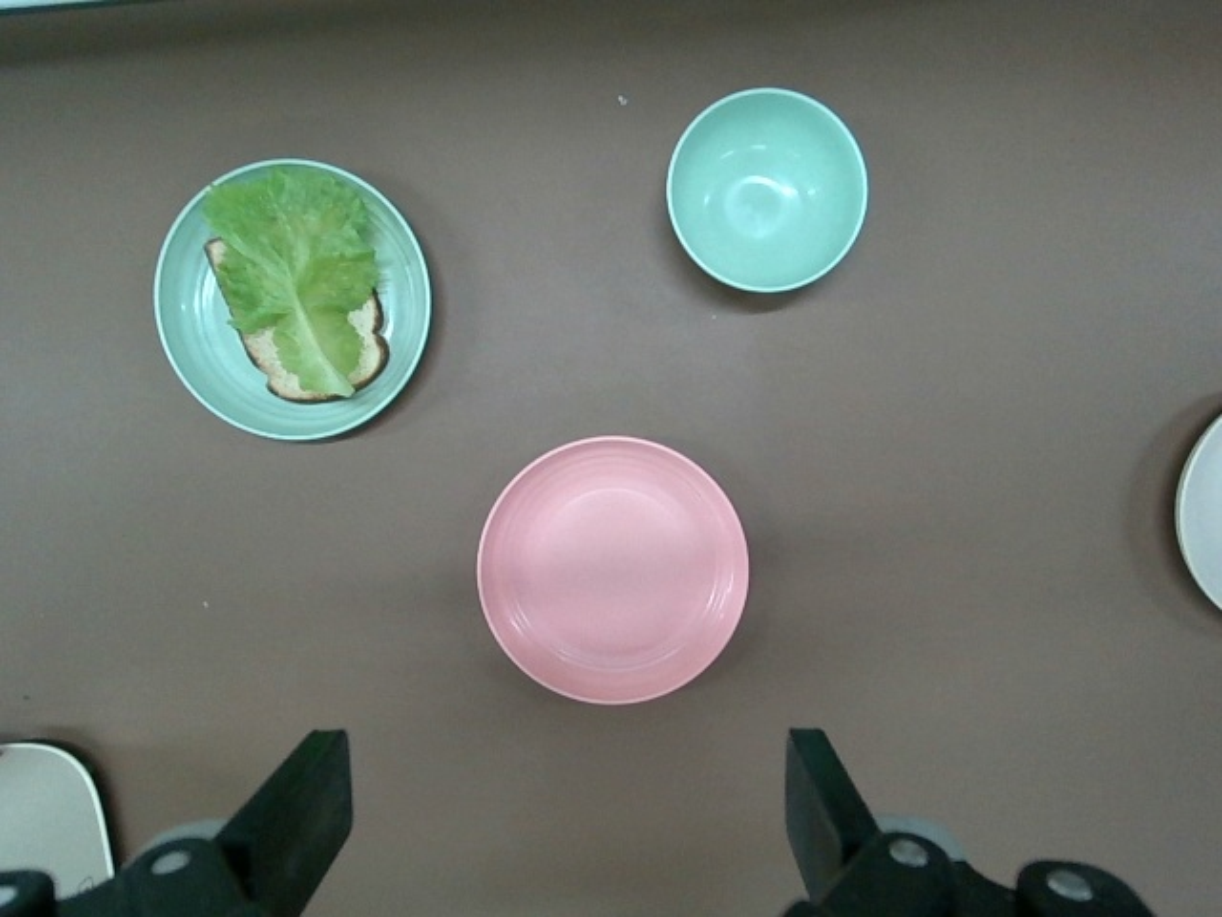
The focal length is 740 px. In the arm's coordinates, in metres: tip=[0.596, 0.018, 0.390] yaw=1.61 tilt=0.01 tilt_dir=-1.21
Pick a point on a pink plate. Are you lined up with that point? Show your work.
Pink plate: pixel (615, 568)
Going straight down, the gripper lands at: (611, 501)
Gap right in the image ≈ 0.003 m
Gap up in the image ≈ -0.051 m
Image right, in the arm's axes = (cos(yaw), sin(yaw)) = (cos(1.61), sin(1.61)) = (-0.039, 0.999)
Image up, in the arm's axes = (-sin(yaw), cos(yaw)) = (-0.999, -0.039)
Move = gap right · image right + gap up · image up = 0.003 · (-0.039, 0.999) + (-0.051) · (-0.999, -0.039) = (0.051, 0.005) m
Goal = tip + move = (0.596, 0.018) + (0.051, 0.005) = (0.647, 0.023) m
Distance to move = √(0.051² + 0.005²) = 0.051 m
Lined up (within 0.02 m)? 0.051 ≥ 0.02, so no
